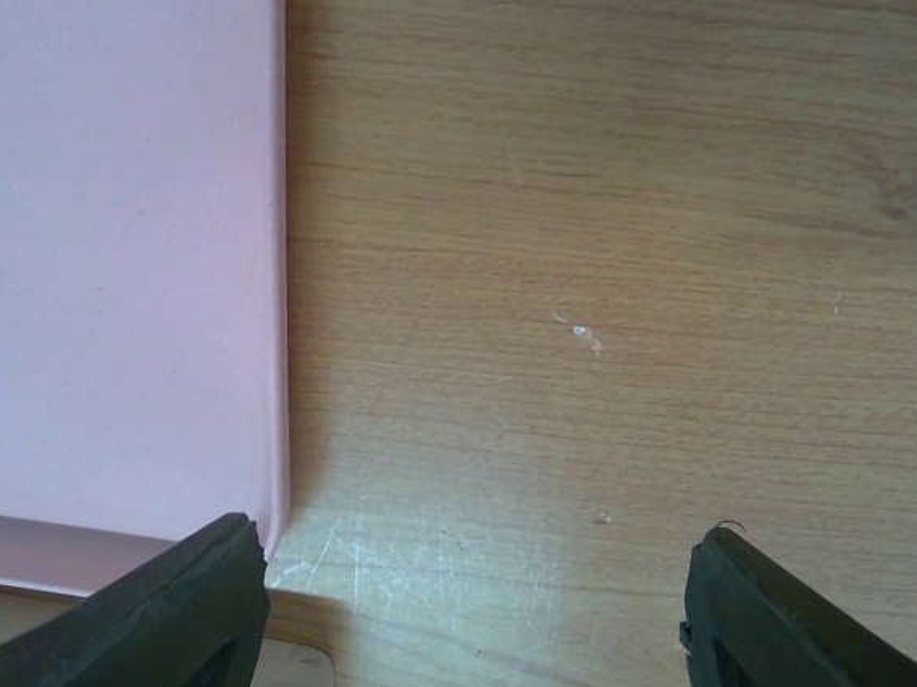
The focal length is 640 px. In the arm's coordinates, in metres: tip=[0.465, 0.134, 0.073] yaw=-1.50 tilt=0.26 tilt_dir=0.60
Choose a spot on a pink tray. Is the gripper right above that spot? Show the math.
Pink tray: pixel (123, 352)
Where the gripper would land: (515, 421)
Gap right in the image ~ -0.100 m
Gap up in the image ~ 0.013 m
Image right, in the arm's axes = (cos(yaw), sin(yaw)) = (cos(-1.50), sin(-1.50)) = (0.071, -0.997)
Image up, in the arm's axes = (-sin(yaw), cos(yaw)) = (0.997, 0.071)
Move = gap right * image right + gap up * image up = -0.100 * (0.071, -0.997) + 0.013 * (0.997, 0.071) = (0.006, 0.101) m
Target = tip + move = (0.465, 0.134) + (0.006, 0.101) = (0.471, 0.235) m
Distance to move = sqrt(0.006**2 + 0.101**2) = 0.101 m
Lined up (within 0.02 m)? 0.101 >= 0.02, so no
